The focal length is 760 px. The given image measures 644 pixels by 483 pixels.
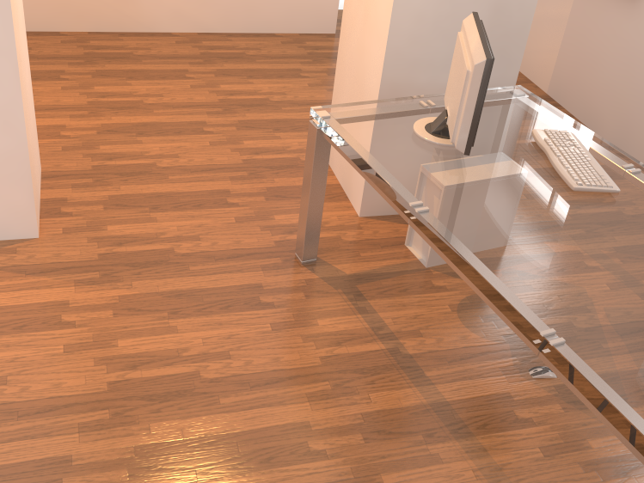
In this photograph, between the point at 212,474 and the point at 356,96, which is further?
the point at 356,96

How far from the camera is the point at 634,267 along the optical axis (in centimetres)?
238

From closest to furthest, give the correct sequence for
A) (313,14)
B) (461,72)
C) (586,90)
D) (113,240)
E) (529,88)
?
(461,72), (113,240), (586,90), (529,88), (313,14)

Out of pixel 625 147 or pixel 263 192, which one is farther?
pixel 625 147

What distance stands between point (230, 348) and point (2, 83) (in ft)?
4.51

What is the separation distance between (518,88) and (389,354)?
55.7 inches

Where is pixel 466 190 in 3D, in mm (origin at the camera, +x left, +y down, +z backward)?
(-507, -180, -2673)

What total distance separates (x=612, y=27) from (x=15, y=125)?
362 cm

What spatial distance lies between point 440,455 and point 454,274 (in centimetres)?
109

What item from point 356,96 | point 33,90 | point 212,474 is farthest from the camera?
point 33,90

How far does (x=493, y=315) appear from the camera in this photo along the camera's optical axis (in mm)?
3316

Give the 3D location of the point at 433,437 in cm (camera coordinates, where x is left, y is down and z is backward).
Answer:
(-40, 69, -271)

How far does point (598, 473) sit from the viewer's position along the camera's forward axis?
2656 millimetres

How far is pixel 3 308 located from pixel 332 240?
1483mm

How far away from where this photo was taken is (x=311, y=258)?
3.48 m

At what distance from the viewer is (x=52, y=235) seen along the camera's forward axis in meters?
3.45

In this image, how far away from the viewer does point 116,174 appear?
3.95m

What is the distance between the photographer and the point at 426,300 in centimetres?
336

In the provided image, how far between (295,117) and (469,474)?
2750mm

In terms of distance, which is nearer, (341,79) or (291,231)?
(291,231)

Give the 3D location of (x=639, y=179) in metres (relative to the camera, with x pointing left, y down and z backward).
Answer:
(-1.20, -0.24, -2.89)

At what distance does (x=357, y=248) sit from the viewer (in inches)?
143

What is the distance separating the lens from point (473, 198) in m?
2.63
